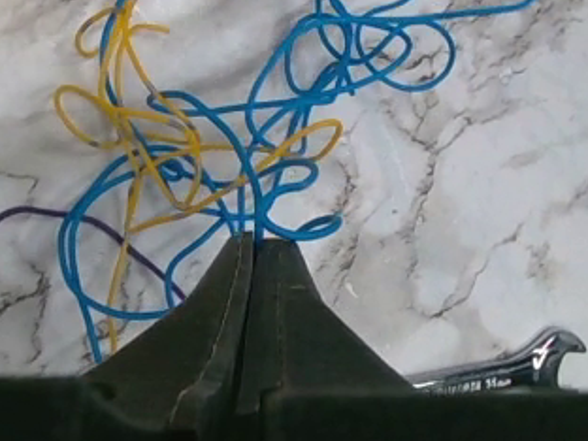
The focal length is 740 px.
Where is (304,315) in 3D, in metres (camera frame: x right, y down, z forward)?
(0.001, 0.013, 0.101)

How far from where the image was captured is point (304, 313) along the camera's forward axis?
102mm

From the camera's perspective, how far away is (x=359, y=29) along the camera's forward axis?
24.6 centimetres

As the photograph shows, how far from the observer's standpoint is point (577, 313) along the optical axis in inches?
12.00

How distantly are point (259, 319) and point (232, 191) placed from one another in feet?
0.435

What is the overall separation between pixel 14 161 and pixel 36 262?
29 mm

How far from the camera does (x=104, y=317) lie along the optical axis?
8.47 inches

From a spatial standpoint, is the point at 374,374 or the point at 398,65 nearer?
the point at 374,374

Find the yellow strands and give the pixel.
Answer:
(149, 129)

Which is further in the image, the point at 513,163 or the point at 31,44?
the point at 513,163

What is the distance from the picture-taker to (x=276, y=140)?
0.236m

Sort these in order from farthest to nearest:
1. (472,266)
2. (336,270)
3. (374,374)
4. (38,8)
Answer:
(472,266), (336,270), (38,8), (374,374)

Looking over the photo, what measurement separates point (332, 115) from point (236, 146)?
0.036 m

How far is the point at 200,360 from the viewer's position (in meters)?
0.085

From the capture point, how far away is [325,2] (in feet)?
0.786

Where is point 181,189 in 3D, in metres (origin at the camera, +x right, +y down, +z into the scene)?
(-0.034, -0.010, 0.223)

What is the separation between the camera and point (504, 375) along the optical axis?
0.928 ft

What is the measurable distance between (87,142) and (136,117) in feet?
0.052
